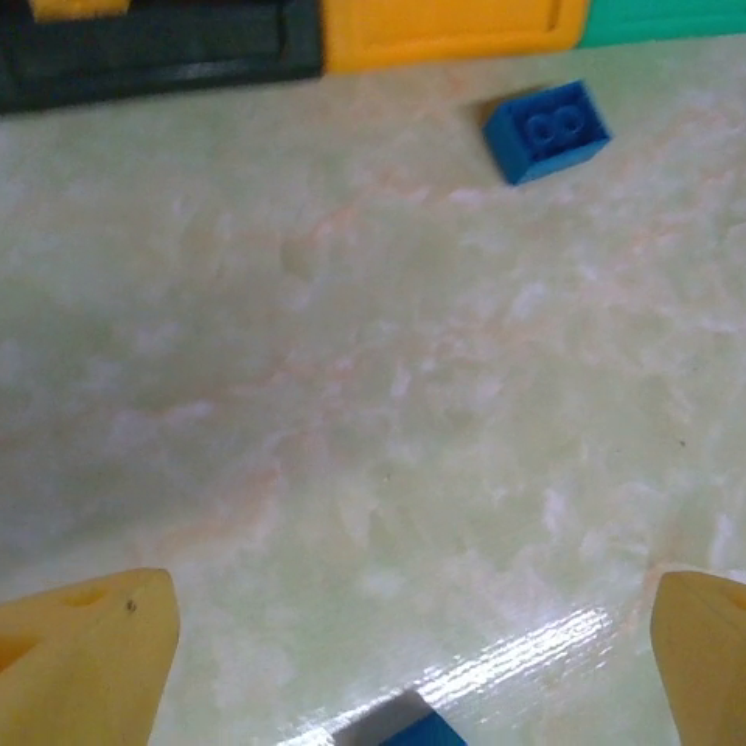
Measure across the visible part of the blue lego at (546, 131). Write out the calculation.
Actual size ~ 5.2 cm
Endpoints: (491, 151), (597, 113)
Size in the image = sqrt((597 - 491)**2 + (151 - 113)**2) = 113 px
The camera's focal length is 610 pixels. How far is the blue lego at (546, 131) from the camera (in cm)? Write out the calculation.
Depth = focal length * actual size / size in the image = 610 * 5.2 / 113 = 28.1 cm
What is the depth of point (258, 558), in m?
0.223
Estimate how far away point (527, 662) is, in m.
0.244
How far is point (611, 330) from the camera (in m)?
0.286
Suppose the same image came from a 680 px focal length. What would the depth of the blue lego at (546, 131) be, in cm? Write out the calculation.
Depth = focal length * actual size / size in the image = 680 * 5.2 / 113 = 31.3 cm
